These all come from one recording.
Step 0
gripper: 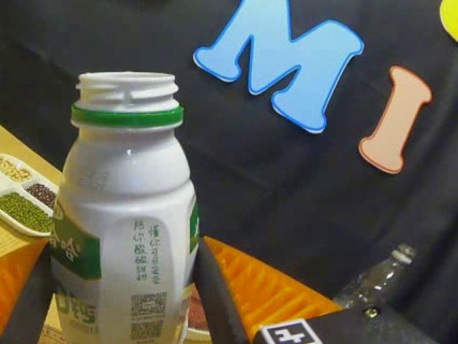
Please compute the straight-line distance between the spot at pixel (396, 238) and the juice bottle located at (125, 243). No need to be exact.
90 cm

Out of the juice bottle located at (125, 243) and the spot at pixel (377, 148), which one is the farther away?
the spot at pixel (377, 148)

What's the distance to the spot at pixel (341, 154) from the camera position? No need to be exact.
78 cm

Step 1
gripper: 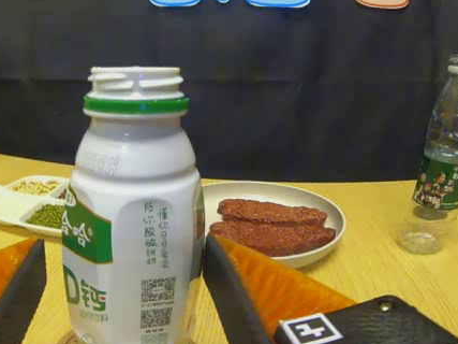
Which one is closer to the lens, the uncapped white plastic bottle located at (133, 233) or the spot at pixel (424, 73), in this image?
the uncapped white plastic bottle located at (133, 233)

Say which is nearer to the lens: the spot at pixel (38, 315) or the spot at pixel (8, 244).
the spot at pixel (38, 315)

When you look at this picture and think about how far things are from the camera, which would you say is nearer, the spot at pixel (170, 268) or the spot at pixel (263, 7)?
the spot at pixel (170, 268)

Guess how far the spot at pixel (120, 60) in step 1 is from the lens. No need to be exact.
65 cm

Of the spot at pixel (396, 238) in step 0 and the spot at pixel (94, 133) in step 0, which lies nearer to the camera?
the spot at pixel (94, 133) in step 0

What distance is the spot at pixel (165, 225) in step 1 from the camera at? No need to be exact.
11 cm

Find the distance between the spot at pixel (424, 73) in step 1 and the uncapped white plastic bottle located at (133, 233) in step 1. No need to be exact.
81 cm

